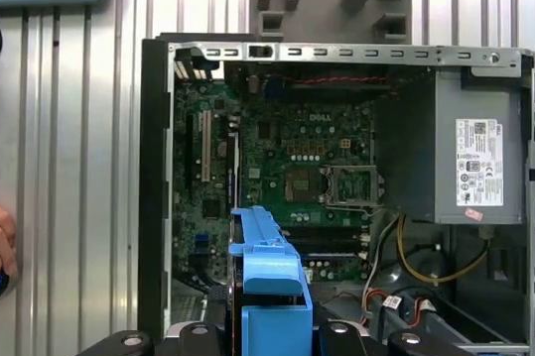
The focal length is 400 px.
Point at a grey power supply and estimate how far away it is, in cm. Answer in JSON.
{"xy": [477, 159], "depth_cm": 34.7}
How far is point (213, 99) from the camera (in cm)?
48.5
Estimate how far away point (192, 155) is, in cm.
47.9
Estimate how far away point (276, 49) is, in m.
0.33
